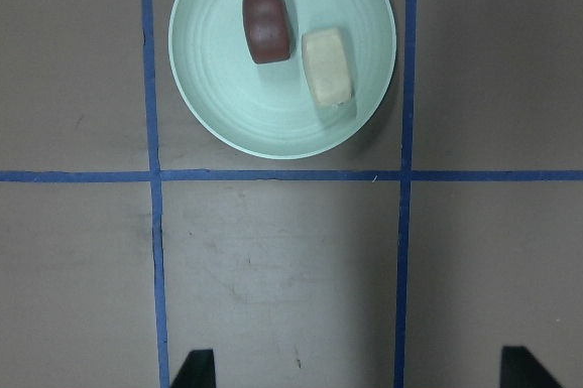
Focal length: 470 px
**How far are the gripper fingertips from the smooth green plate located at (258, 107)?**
Close to 31.9 centimeters.

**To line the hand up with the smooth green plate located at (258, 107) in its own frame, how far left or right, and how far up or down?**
It's 6.9 centimeters to the left and 10.7 centimeters up.

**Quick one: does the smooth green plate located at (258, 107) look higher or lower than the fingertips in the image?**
In the image, the smooth green plate located at (258, 107) appears higher than the fingertips.

